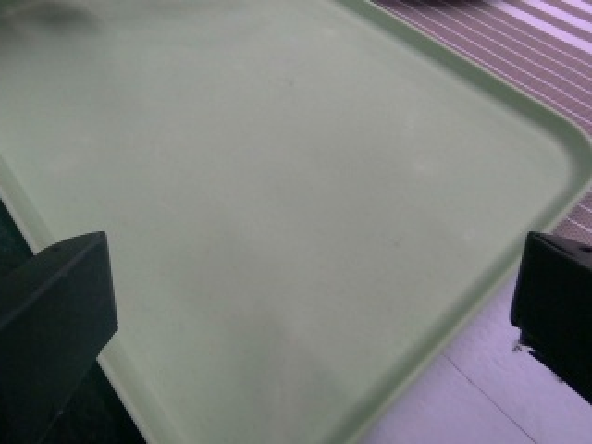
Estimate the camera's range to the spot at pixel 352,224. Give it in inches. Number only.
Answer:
8.2
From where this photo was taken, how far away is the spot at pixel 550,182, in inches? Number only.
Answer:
8.9
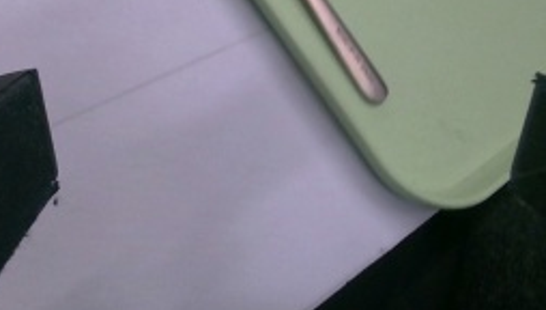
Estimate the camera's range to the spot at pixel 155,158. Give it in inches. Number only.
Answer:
6.8
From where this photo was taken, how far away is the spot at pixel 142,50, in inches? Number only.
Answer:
7.4
